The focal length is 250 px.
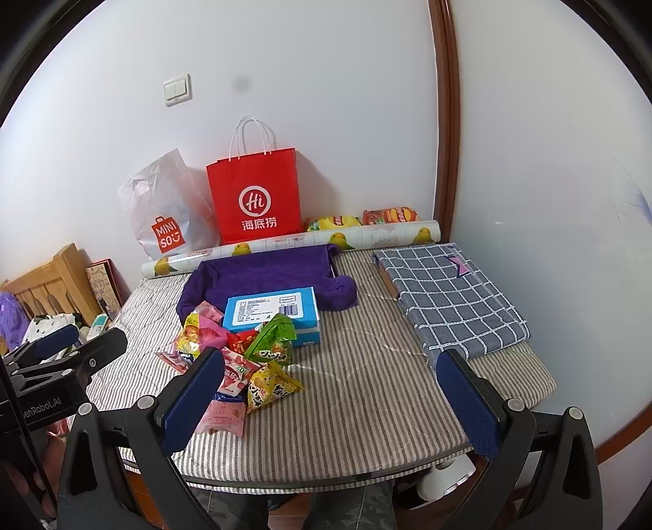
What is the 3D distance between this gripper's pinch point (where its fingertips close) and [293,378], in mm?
220

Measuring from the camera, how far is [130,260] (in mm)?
729

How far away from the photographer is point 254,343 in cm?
32.8

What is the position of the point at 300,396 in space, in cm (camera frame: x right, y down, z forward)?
(-4.2, 16.6, 32.2)

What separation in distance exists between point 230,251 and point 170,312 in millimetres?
218

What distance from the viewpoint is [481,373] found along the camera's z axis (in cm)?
32.2

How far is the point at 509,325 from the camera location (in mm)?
365

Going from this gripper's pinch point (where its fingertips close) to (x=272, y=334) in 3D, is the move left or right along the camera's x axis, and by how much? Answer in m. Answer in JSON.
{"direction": "left", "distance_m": 0.080}

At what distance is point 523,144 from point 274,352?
64.8 centimetres

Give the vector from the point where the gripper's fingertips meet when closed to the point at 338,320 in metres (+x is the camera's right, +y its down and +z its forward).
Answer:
(0.012, 0.041, 0.323)

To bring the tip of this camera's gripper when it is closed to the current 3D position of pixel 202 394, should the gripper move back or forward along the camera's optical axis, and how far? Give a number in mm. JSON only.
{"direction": "back", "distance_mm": 47}

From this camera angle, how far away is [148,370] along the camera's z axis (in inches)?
13.45

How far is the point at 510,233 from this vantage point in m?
0.50

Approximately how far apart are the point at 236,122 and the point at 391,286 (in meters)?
0.60

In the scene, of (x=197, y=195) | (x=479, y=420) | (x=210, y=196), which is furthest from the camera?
(x=210, y=196)

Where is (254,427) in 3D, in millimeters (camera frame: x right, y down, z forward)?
(-101, 199, 278)

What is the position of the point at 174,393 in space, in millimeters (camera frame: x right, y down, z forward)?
(-55, 40, 68)

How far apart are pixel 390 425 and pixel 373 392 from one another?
0.06 metres

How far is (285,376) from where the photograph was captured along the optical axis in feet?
1.02

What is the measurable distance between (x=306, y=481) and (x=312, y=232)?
0.54 meters

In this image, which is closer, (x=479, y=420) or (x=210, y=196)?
(x=479, y=420)

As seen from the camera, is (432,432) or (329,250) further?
(329,250)

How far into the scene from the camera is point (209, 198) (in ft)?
2.21

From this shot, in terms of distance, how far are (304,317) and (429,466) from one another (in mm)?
287

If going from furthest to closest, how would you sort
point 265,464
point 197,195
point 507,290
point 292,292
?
1. point 197,195
2. point 507,290
3. point 292,292
4. point 265,464

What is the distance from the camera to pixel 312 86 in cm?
54.3
